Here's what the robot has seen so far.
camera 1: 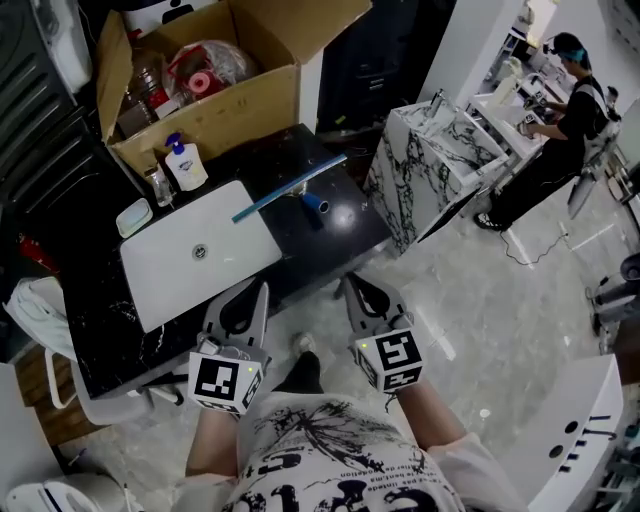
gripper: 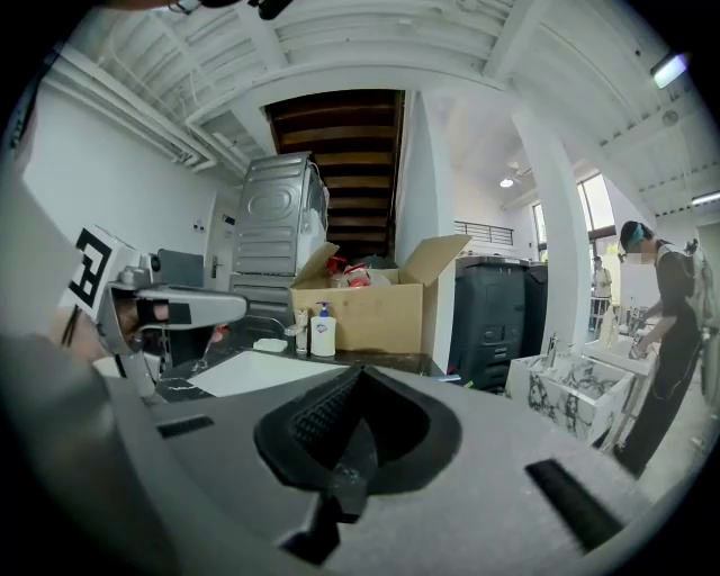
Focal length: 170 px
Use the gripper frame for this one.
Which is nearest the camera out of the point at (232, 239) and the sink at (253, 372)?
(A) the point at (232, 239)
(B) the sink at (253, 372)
B
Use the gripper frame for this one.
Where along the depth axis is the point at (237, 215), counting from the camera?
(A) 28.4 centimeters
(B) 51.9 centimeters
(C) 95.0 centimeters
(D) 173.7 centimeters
C
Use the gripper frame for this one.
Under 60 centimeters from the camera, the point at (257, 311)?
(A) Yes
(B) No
B
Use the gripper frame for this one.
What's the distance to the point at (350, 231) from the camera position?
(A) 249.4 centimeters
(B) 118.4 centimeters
A
